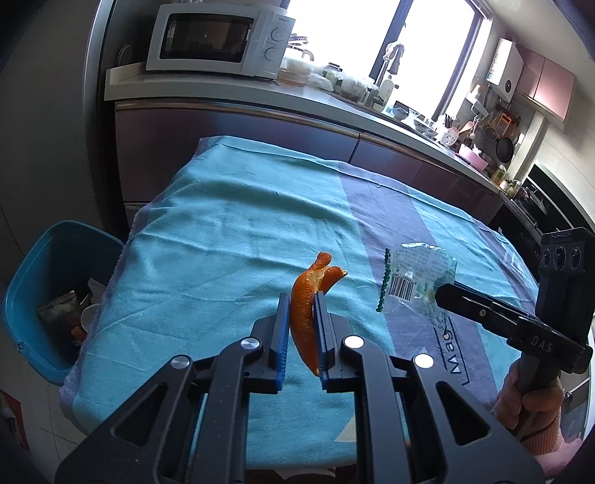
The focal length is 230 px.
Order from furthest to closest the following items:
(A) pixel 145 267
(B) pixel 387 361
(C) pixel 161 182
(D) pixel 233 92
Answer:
(C) pixel 161 182, (D) pixel 233 92, (A) pixel 145 267, (B) pixel 387 361

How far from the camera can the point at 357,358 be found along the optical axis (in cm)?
7.1

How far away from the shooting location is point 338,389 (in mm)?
65

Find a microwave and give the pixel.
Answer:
(219, 37)

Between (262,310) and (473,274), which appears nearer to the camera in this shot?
(262,310)

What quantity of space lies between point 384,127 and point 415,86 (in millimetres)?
1049

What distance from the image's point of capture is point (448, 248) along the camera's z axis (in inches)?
13.90

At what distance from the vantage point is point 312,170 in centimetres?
37.9

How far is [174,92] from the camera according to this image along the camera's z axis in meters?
0.401

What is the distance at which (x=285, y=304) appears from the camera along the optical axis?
109 mm

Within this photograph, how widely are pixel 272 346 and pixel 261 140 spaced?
0.594 metres

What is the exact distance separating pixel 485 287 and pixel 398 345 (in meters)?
0.272

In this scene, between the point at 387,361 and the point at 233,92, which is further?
the point at 233,92

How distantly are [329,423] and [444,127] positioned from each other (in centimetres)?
183.4

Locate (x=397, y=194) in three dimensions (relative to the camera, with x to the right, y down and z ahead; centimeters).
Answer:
(19.8, -9.5, 42.9)

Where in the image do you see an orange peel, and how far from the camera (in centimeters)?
(309, 298), 12.0 centimeters

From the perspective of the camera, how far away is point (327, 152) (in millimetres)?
661

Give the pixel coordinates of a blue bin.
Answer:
(48, 268)

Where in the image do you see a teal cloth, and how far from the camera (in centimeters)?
[223, 231], 21.9 centimeters

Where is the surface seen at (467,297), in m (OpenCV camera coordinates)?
(0.123, 0.041, 0.132)

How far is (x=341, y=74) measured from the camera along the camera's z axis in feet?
3.029
